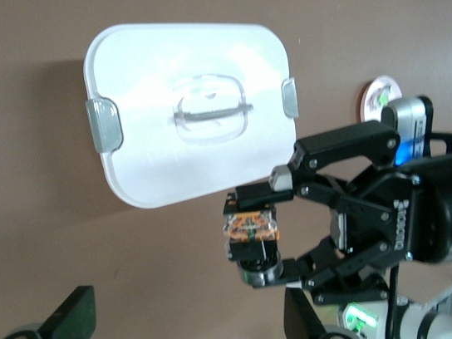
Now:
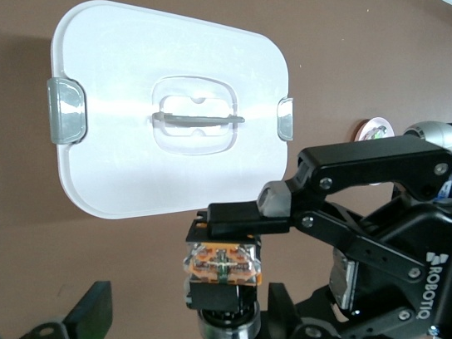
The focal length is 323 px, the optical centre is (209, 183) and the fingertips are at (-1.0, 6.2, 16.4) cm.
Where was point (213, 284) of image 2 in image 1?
[245, 242]
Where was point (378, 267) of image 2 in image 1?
[359, 216]
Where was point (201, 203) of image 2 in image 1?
[226, 184]
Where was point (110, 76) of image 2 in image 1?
[134, 88]
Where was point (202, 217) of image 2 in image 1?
[231, 197]
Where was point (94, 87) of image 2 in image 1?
[123, 101]
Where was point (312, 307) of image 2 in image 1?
[319, 252]
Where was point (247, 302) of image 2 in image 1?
[270, 251]
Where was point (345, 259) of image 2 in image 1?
[336, 213]
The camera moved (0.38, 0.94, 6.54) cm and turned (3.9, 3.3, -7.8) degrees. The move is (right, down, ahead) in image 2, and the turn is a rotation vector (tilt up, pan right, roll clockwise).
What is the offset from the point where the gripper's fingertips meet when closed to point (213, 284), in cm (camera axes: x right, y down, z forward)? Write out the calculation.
In image 1: (245, 242)
Lens distortion: small
With the camera's turn undone = (245, 242) rotated by (-3.9, -3.3, 7.8) degrees = (217, 268)
Shift in y = 268 − 284 = -16 px
Pixels from centre = 268 − 183 = 85 px
Depth = (focal length × move down − pixels from centre × move ahead) ÷ shift = (323 × 0.94 − 85 × 6.54) ÷ (-16) = (303.62 − 555.9) ÷ (-16) = -252.28 ÷ (-16) = 15.8 cm
Right of the camera = (x − centre x) × depth ÷ focal length = (213 − 209) × 15.8 ÷ 323 = 0.2 cm
Down from the camera = (y − centre y) × depth ÷ focal length = (284 − 183) × 15.8 ÷ 323 = 4.9 cm
From the fingertips = (right, down, depth) − fingertips = (0.2, 4.9, 15.8) − (-1.0, 6.2, 16.4) = (1.2, -1.3, -0.6) cm
Is that point where the fingertips would close? maybe
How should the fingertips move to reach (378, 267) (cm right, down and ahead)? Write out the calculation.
In image 1: (359, 216)
Lens distortion: small
With the camera's turn undone = (359, 216) rotated by (-3.9, -3.3, 7.8) degrees = (331, 256)
Shift in x = 331 − 378 = -47 px
Pixels from centre = 331 − 209 = 122 px
Depth = (focal length × move right − pixels from centre × move ahead) ÷ shift = (323 × 0.38 − 122 × 6.54) ÷ (-47) = (122.74 − 797.88) ÷ (-47) = -675.14 ÷ (-47) = 14.4 cm
Right of the camera = (x − centre x) × depth ÷ focal length = (378 − 209) × 14.4 ÷ 323 = 7.5 cm
Down from the camera = (y − centre y) × depth ÷ focal length = (267 − 183) × 14.4 ÷ 323 = 3.7 cm
From the fingertips = (right, down, depth) − fingertips = (7.5, 3.7, 14.4) − (-1.0, 6.2, 16.4) = (8.5, -2.5, -2.0) cm
Is that point where the fingertips would close? no
